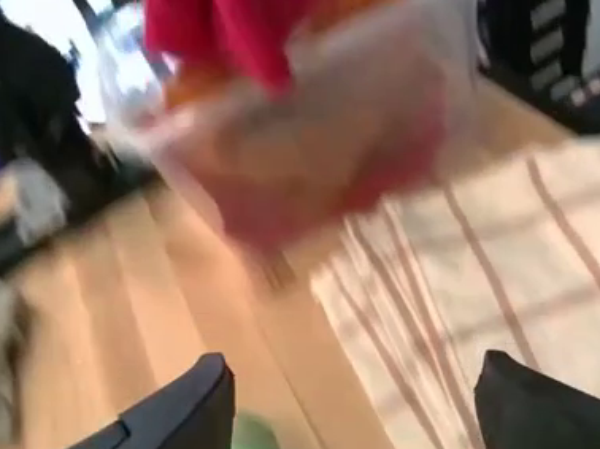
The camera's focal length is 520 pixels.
Question: For moving the red towel seen at (x=232, y=32) to the checked white towel seen at (x=526, y=262), state the direction in the image: up or down.
Answer: down

Question: The checked white towel seen at (x=526, y=262) to the right of the gripper? Return a boolean.
Answer: true

Question: Which is it in the photo: is the red towel seen at (x=232, y=32) to the left or to the right of the checked white towel seen at (x=526, y=262)?
Answer: left

